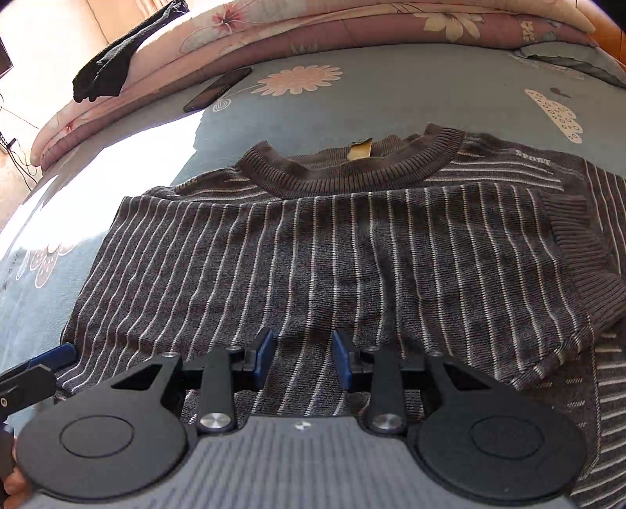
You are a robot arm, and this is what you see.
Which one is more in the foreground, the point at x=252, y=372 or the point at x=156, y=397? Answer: the point at x=156, y=397
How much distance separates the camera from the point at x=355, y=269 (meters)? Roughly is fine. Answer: 0.18m
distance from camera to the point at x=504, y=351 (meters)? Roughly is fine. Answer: 0.13m
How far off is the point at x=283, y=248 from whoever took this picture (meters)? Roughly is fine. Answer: 0.21m
